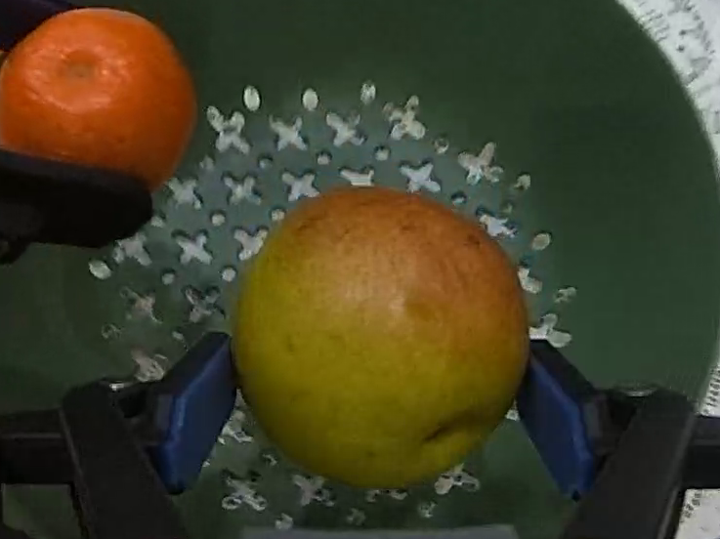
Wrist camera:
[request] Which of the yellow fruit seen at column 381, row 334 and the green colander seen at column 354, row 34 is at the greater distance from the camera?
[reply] The green colander
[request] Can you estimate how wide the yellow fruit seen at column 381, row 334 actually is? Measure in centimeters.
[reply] Around 5.1 cm
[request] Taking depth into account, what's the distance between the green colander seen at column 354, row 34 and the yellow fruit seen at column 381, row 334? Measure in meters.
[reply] Around 0.151 m
